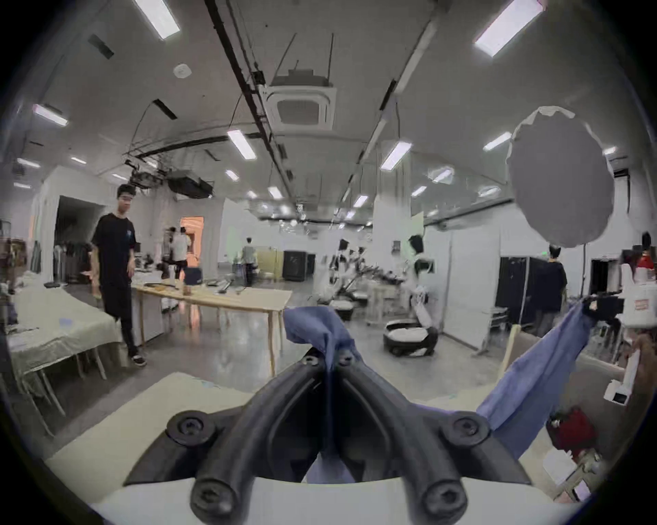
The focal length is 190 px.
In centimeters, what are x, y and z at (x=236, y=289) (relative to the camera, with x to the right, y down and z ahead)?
(-102.1, 29.3, 198.5)

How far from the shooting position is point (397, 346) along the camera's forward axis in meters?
2.19

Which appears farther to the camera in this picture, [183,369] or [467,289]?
[467,289]

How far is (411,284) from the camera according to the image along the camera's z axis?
7.089ft

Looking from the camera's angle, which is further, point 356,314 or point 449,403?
point 356,314

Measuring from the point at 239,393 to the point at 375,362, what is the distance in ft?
5.75

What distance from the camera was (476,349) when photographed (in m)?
2.11

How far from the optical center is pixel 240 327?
9.267ft

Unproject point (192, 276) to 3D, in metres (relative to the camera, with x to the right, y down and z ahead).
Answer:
(-1.553, 0.150, 1.867)

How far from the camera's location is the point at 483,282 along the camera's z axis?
2.18 m

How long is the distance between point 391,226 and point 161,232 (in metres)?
7.84

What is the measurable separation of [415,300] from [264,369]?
6.444 feet

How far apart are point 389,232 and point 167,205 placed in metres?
7.82

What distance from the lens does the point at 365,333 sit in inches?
121.13

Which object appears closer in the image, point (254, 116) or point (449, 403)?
point (449, 403)

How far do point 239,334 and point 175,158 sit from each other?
6.52m

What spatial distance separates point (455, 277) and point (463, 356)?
50.78 inches

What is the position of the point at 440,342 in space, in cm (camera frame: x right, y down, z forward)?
(175.1, 125.1, 257.3)

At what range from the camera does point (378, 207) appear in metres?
5.87

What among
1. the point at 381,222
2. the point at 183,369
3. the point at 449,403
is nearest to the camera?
the point at 449,403

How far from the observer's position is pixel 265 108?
216.7 cm

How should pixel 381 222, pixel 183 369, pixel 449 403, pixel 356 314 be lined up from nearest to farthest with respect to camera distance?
pixel 449 403 < pixel 183 369 < pixel 356 314 < pixel 381 222

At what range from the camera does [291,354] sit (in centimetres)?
224.3
